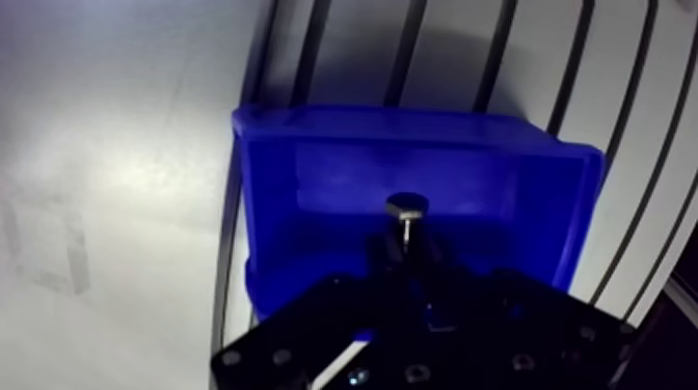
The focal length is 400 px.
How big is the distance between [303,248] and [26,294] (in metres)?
0.279

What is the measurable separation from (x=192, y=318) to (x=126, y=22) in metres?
0.207

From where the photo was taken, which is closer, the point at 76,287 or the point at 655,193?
the point at 655,193

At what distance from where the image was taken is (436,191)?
0.759 ft

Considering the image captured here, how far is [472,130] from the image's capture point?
169 millimetres

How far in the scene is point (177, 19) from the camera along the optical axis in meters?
0.191

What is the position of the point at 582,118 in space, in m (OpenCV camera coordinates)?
(0.153, -0.050, 0.208)

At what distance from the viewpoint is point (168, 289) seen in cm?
26.1

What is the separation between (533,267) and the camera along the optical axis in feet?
0.649

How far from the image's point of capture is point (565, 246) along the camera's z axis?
0.166m

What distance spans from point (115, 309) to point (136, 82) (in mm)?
181

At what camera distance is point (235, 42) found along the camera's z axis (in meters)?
0.194

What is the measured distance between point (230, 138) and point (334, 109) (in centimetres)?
6.0

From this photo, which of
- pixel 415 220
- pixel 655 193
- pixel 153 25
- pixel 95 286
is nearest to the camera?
pixel 415 220

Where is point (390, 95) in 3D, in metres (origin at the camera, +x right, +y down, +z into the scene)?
(0.031, -0.058, 0.216)

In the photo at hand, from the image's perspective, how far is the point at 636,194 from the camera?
0.222 m

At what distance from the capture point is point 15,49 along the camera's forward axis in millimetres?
199

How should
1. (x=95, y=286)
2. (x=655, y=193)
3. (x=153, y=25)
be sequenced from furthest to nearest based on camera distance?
(x=95, y=286), (x=655, y=193), (x=153, y=25)

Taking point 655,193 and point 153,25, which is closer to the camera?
point 153,25

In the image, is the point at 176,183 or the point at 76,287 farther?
the point at 76,287

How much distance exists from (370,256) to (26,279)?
31.9 centimetres

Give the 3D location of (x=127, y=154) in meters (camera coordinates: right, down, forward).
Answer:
(-0.128, -0.028, 0.223)

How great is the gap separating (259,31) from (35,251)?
0.255m
